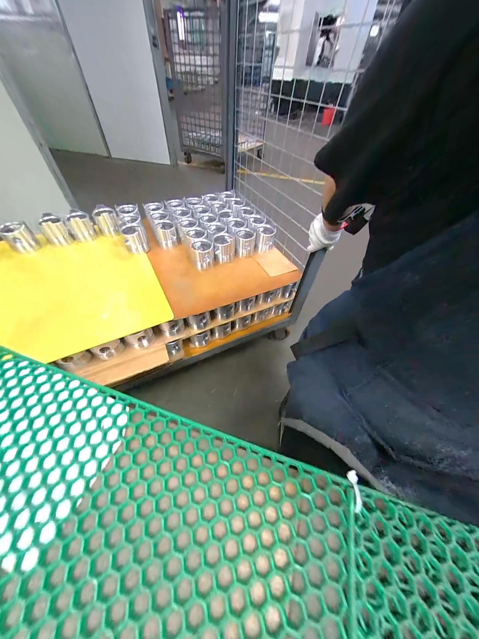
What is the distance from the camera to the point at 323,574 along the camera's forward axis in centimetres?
12.5

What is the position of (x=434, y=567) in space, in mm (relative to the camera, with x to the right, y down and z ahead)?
(121, 154, 127)

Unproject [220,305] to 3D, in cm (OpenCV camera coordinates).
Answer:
(-6.1, -4.4, 65.7)

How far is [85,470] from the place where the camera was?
6.03 inches

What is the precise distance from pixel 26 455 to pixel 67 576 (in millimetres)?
85

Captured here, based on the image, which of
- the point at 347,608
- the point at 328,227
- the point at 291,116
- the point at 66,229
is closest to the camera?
the point at 347,608

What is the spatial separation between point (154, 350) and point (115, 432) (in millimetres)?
505

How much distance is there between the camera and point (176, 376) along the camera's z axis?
81.6 centimetres

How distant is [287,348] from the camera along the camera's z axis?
94.7 cm

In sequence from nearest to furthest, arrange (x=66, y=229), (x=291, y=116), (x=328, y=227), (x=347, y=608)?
(x=347, y=608)
(x=328, y=227)
(x=291, y=116)
(x=66, y=229)

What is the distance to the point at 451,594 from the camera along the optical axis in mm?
120

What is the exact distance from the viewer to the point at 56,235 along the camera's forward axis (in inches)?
29.85

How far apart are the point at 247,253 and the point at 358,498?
785 millimetres

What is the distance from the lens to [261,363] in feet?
2.965

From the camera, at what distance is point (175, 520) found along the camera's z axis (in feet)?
0.459

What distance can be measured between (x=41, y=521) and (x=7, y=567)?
2.1 centimetres

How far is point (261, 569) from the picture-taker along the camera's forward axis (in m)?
0.129

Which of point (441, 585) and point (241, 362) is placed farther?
point (241, 362)

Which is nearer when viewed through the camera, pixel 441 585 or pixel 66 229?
pixel 441 585

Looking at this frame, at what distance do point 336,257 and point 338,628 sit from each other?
718mm

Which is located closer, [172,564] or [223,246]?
[172,564]

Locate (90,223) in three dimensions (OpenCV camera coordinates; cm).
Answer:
(-58.0, -37.1, 79.6)

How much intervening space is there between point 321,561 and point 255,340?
2.736 feet
